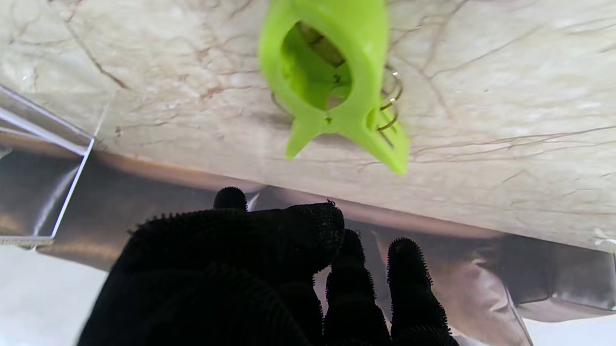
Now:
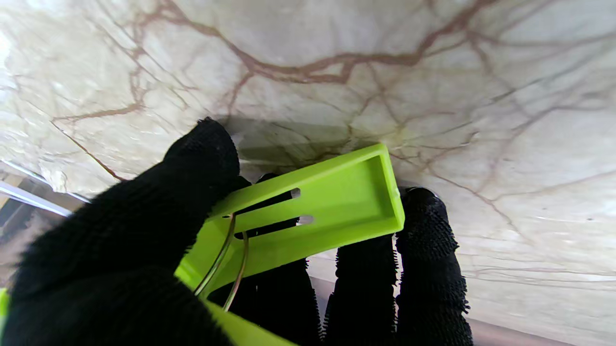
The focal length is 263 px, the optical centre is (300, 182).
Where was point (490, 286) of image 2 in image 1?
[423, 169]
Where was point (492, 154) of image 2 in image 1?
[434, 36]
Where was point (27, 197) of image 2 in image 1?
out of view
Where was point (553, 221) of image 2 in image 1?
[465, 94]
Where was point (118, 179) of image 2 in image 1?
[104, 76]
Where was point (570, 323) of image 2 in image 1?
[473, 201]
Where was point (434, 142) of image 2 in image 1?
[400, 25]
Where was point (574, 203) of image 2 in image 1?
[477, 77]
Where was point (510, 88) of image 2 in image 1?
out of view
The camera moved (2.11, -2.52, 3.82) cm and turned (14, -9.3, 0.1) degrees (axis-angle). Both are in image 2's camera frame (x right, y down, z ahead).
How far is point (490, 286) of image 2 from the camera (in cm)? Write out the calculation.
In image 1: (423, 169)
Lens distortion: small
With the camera's turn undone = (423, 169) rotated by (-14, 9.3, -0.1) degrees = (483, 236)
Disparity in y = 236 - 286 = -50 px
Pixels from centre = 236 - 182 = 54 px
Depth = (focal length * move down - pixels from centre * move ahead) / disparity = (263 * (-2.52) - 54 * 3.82) / (-50) = (-662.76 - 206.28) / (-50) = -869.04 / (-50) = 17.4 cm
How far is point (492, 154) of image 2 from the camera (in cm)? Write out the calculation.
In image 1: (434, 36)
Lens distortion: small
With the camera's turn undone = (434, 36) rotated by (-14, 9.3, -0.1) degrees = (475, 102)
Disparity in y = 102 - 154 = -52 px
Pixels from centre = 102 - 182 = -80 px
Depth = (focal length * move down - pixels from centre * move ahead) / disparity = (263 * (-2.52) - (-80) * 3.82) / (-52) = (-662.76 - (-305.6)) / (-52) = -357.16 / (-52) = 6.9 cm
